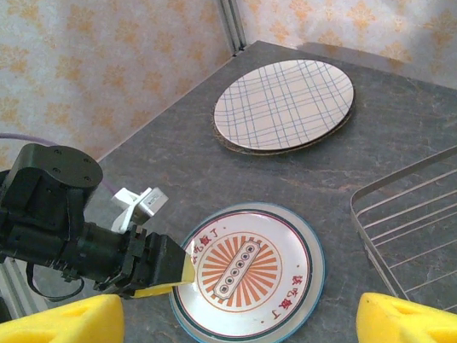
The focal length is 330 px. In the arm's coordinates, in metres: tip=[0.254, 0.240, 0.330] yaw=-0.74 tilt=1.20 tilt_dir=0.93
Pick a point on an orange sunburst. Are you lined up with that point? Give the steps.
Orange sunburst: pixel (248, 273)
Going straight down, the gripper lands: below the image
Offset right in the image ≈ -0.067 m
Offset up in the image ≈ 0.167 m
Image right, in the arm's axes = (cos(yaw), sin(yaw)) = (cos(-0.74), sin(-0.74)) = (0.738, -0.674)
Image up, in the arm's axes = (-sin(yaw), cos(yaw)) = (0.674, 0.738)
Move = offset right * image right + offset up * image up = -0.067 * (0.738, -0.674) + 0.167 * (0.674, 0.738) = (0.063, 0.168) m
Goal = tip + move = (0.254, 0.240) + (0.063, 0.168) = (0.317, 0.408) m
Length of the move = sqrt(0.063^2 + 0.168^2) = 0.179 m
Lined up (within 0.02 m)? 0.179 >= 0.02, so no
